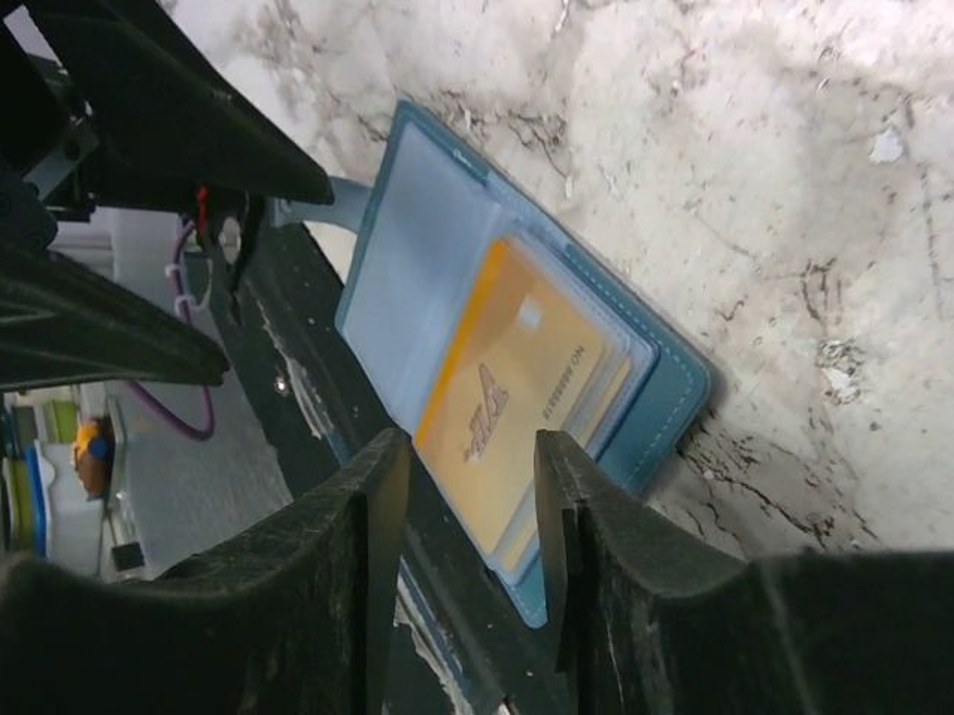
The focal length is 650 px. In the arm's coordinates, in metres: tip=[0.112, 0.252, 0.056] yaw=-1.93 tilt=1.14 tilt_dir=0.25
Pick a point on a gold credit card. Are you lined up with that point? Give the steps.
Gold credit card: pixel (526, 349)
Going straight down, the gripper lands at: (604, 424)
Gap right in the picture ~ -0.020 m
Gap up in the picture ~ 0.020 m
Picture right, in the arm's axes = (cos(yaw), sin(yaw)) = (cos(-1.93), sin(-1.93)) = (-0.352, -0.936)
Picture up, in the arm's axes = (-sin(yaw), cos(yaw)) = (0.936, -0.352)
Move = gap right * picture right + gap up * picture up = -0.020 * (-0.352, -0.936) + 0.020 * (0.936, -0.352) = (0.026, 0.012) m
Goal = tip + move = (0.112, 0.252) + (0.026, 0.012) = (0.138, 0.264) m
Distance to move = sqrt(0.026**2 + 0.012**2) = 0.029 m
Lined up (within 0.02 m)? 0.029 >= 0.02, so no
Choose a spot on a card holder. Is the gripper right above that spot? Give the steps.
Card holder: pixel (447, 204)
Going straight down, the gripper lands at: (604, 424)
Gap right in the picture ~ -0.059 m
Gap up in the picture ~ 0.068 m
Picture right, in the arm's axes = (cos(yaw), sin(yaw)) = (cos(-1.93), sin(-1.93)) = (-0.352, -0.936)
Picture up, in the arm's axes = (-sin(yaw), cos(yaw)) = (0.936, -0.352)
Move = gap right * picture right + gap up * picture up = -0.059 * (-0.352, -0.936) + 0.068 * (0.936, -0.352) = (0.084, 0.031) m
Goal = tip + move = (0.112, 0.252) + (0.084, 0.031) = (0.196, 0.283) m
Distance to move = sqrt(0.084**2 + 0.031**2) = 0.090 m
Lined up (within 0.02 m)? 0.090 >= 0.02, so no
